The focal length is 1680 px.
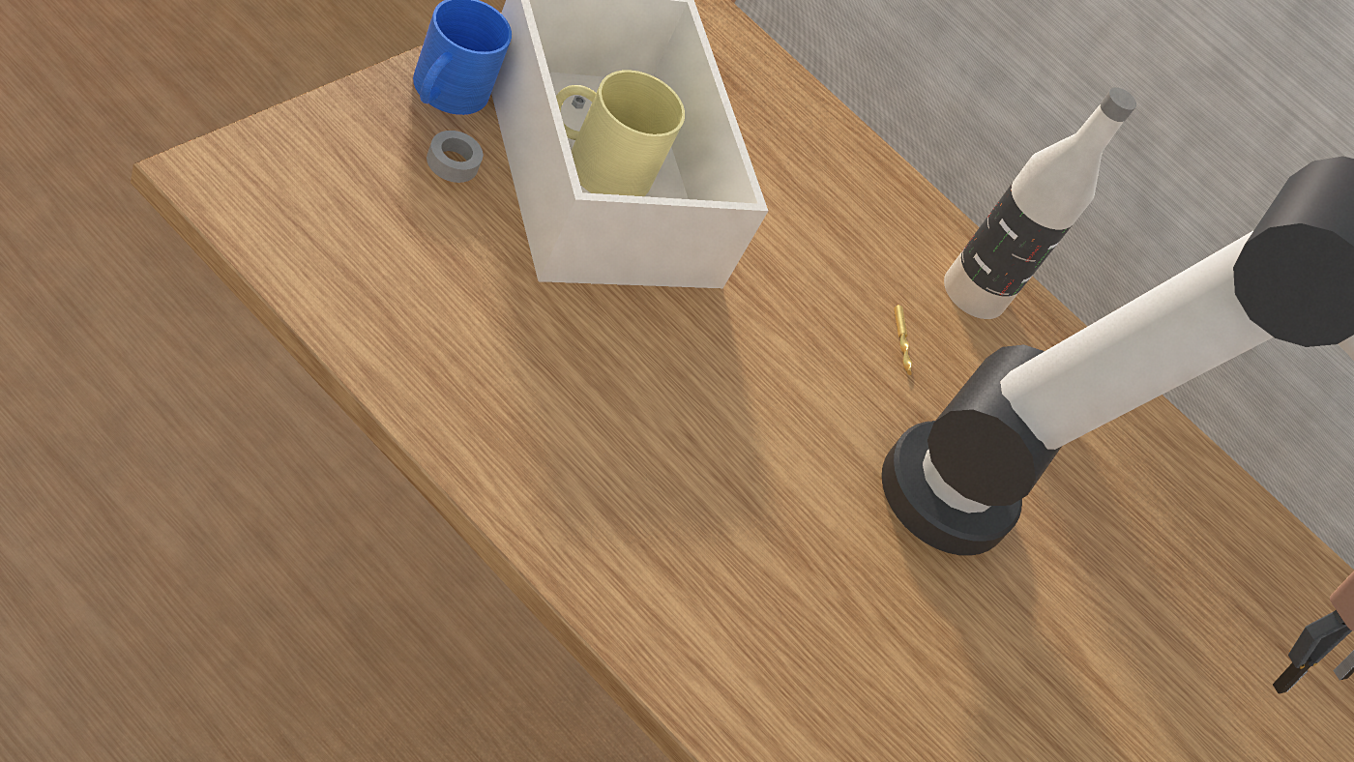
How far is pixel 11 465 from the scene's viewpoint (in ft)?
7.059

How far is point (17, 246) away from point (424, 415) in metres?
1.137

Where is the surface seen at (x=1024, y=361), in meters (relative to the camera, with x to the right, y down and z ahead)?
(0.321, -0.018, 1.550)

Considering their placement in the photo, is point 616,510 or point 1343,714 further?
point 1343,714

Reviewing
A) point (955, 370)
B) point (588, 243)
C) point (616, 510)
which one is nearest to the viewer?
point (616, 510)

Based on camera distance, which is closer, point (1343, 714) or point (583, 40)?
point (1343, 714)

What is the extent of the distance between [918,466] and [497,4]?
1.700 meters

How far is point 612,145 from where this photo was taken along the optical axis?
1.673 meters

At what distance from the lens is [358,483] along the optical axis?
2.321 meters

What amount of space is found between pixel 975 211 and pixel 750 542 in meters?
0.879

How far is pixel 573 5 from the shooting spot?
1742mm

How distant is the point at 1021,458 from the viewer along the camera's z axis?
1494mm

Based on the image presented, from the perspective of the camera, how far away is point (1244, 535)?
1770mm

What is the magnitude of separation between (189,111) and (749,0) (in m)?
0.909

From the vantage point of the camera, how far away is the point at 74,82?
101.14 inches

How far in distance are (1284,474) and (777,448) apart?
84.5 cm

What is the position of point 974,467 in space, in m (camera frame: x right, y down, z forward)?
(0.271, 0.079, 1.530)

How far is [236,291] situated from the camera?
152.3cm

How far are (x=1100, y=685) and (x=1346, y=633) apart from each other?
0.237 metres

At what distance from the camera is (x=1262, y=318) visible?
128.8 cm

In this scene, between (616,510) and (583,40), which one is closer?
(616,510)

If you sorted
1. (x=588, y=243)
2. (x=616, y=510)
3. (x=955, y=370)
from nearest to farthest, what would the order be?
(x=616, y=510) < (x=588, y=243) < (x=955, y=370)

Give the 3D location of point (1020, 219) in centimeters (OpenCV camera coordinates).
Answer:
(35.2, -16.5, 172.2)
